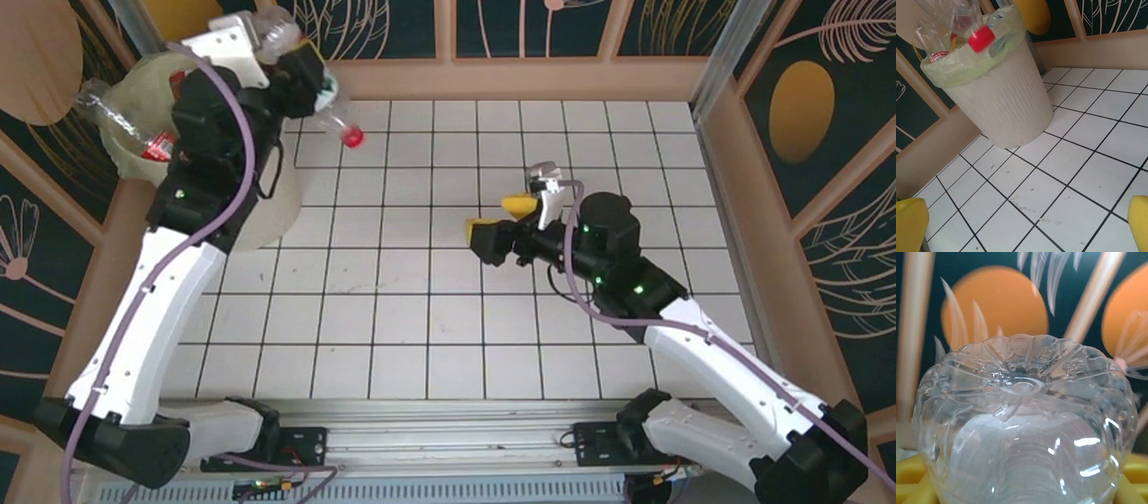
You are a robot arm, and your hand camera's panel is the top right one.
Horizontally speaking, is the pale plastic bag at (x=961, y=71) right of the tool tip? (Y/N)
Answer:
N
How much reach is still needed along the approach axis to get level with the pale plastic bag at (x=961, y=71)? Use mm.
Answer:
365
